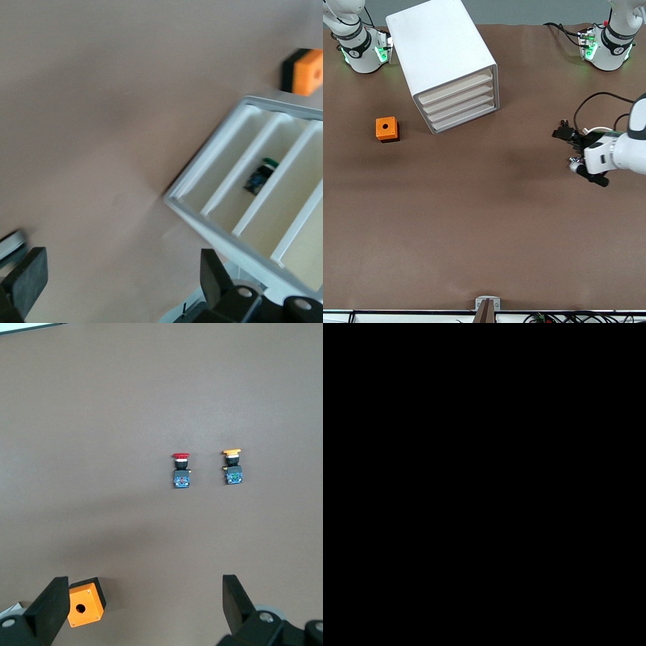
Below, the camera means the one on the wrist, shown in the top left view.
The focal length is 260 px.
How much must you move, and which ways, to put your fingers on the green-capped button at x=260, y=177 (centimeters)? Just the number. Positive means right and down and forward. [+25.4, -0.4, +36.5]
